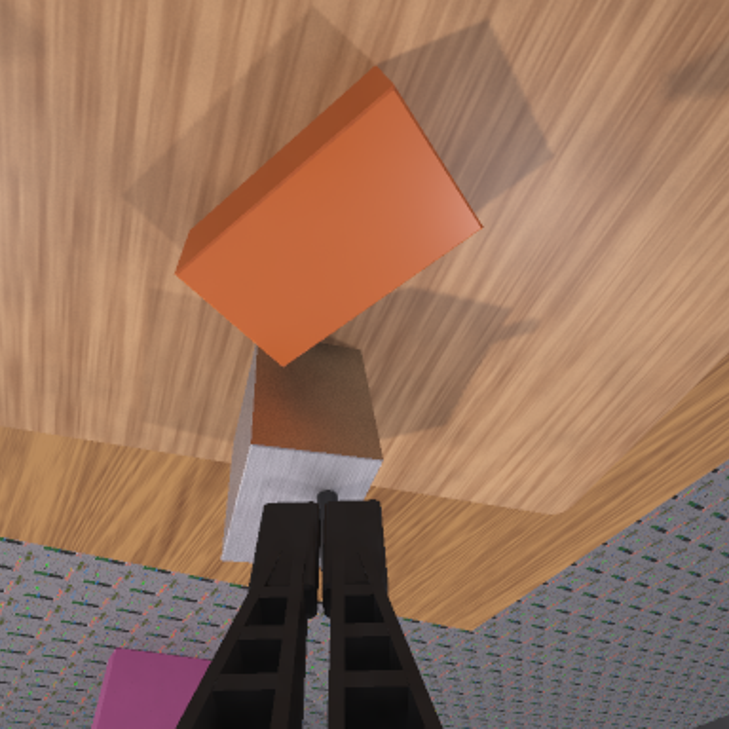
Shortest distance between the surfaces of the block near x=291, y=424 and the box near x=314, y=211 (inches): 0.4
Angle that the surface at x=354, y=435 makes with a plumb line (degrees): 0
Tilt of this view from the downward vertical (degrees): 39
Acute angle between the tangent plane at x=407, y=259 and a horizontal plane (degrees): 0
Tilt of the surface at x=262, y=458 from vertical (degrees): 90
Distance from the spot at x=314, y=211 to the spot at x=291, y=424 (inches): 2.9
